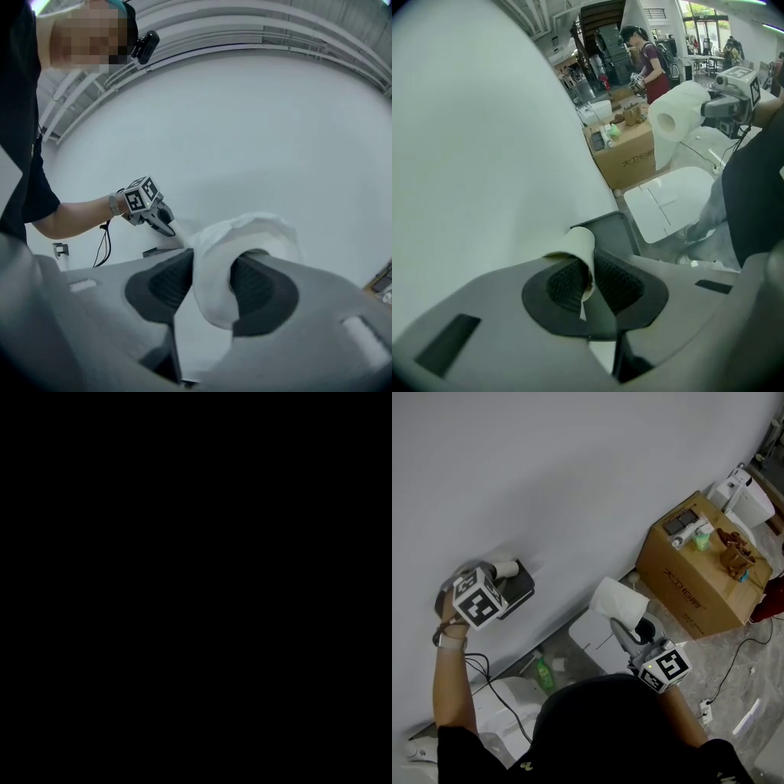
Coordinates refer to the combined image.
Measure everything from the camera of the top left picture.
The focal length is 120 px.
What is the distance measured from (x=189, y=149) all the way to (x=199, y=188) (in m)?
0.190

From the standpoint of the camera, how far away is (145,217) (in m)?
0.316

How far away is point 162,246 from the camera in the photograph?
1.483ft

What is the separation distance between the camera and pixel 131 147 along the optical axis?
0.610m

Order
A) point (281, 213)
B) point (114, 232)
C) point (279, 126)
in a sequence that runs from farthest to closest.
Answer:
point (114, 232) → point (279, 126) → point (281, 213)

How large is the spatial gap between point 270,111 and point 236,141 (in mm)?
297

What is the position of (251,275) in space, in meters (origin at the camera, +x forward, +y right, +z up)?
(0.069, 0.039, -0.059)

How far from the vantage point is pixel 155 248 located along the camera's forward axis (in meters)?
0.443

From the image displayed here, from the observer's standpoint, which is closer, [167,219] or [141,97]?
[167,219]

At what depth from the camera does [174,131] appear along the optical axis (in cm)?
55.2

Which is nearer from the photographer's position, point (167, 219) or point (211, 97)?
point (167, 219)

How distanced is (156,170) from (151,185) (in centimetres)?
23.0

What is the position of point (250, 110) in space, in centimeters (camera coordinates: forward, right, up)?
(48.1, 27.3, 44.9)

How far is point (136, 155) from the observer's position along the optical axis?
22.98 inches

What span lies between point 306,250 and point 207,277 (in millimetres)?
480

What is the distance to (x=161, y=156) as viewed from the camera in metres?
0.537

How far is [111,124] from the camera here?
75.7cm
